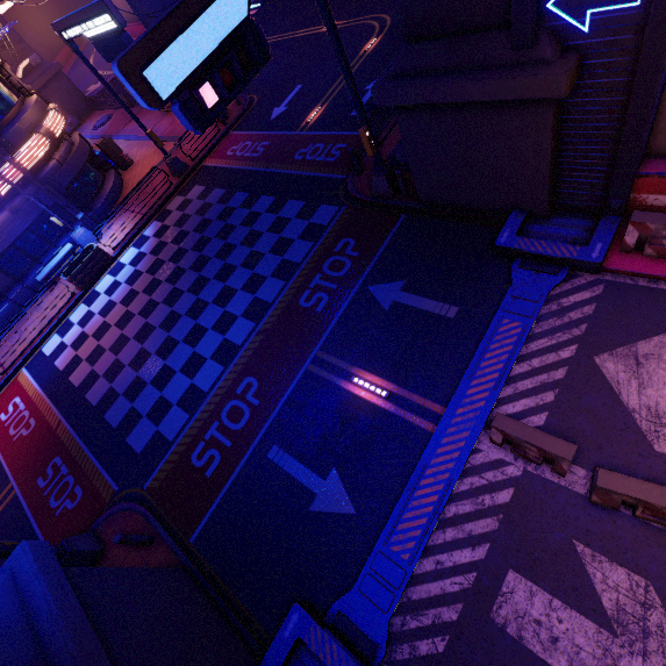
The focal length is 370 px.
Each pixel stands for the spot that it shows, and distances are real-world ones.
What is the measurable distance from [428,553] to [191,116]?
32.4 feet

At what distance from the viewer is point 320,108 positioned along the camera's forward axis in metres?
18.7

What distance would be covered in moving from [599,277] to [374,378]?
5.95m

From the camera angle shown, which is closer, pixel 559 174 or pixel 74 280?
pixel 559 174

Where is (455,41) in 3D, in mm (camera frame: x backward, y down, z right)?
(-7898, -6172, 2592)

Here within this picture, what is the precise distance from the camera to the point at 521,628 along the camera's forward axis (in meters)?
6.27

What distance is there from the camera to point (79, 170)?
20929 millimetres

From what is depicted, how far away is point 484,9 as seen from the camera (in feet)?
23.7

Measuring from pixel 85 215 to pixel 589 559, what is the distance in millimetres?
25787

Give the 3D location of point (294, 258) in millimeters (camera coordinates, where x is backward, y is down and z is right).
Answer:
(-13726, -2719, -1392)

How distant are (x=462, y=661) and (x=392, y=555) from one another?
6.49 feet

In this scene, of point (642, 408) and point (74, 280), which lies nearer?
point (642, 408)

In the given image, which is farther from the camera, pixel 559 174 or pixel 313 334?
pixel 313 334

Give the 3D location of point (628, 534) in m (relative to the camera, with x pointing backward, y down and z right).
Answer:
(-6.30, 3.51, 5.16)

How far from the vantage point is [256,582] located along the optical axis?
8.48 m

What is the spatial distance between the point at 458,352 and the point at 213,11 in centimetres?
880

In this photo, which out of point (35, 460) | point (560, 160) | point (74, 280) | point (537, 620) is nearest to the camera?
point (537, 620)

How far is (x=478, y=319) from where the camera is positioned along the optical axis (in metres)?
9.51

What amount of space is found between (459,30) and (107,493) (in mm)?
15366

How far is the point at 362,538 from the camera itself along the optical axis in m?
8.03

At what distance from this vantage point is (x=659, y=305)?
26.0 feet

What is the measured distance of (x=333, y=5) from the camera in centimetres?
2545

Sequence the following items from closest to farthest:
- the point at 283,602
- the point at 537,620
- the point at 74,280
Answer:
the point at 537,620
the point at 283,602
the point at 74,280
